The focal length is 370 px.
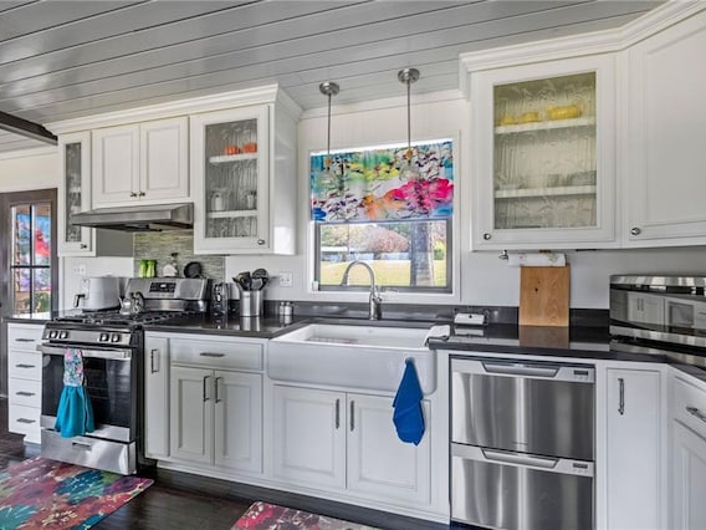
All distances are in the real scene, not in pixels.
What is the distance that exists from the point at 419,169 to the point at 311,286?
3.67ft

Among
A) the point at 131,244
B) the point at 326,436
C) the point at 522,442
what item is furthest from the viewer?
the point at 131,244

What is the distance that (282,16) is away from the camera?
66.6 inches

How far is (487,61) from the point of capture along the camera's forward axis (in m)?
1.92

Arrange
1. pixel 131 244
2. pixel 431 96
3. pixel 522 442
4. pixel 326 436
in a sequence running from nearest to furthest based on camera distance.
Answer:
pixel 522 442 → pixel 326 436 → pixel 431 96 → pixel 131 244

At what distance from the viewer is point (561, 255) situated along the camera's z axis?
201 cm

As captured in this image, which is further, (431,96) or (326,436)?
(431,96)

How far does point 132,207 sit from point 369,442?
2.30 metres

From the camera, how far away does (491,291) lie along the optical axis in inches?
90.1

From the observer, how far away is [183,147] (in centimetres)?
261

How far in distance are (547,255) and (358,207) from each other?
1.25m

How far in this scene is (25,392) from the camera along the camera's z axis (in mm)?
2777

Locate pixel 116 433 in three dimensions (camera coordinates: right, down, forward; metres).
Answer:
(-1.42, 1.02, 2.30)

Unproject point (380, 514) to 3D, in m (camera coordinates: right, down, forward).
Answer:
(0.15, 1.28, 1.91)

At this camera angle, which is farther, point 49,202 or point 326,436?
point 49,202

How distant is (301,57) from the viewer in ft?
6.64

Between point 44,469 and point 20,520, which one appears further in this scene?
point 44,469

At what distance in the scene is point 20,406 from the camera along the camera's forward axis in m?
2.80

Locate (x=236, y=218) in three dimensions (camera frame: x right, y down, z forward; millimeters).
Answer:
(-774, -313, 2530)

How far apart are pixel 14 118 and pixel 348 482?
11.3 feet

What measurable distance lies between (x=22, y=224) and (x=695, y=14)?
5.12 meters

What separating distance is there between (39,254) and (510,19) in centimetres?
428

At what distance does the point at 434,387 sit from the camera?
176 cm
